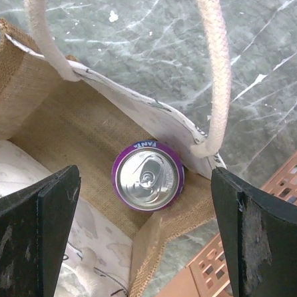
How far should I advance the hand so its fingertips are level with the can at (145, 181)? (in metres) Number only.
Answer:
0.031
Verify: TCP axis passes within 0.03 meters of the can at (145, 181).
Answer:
no
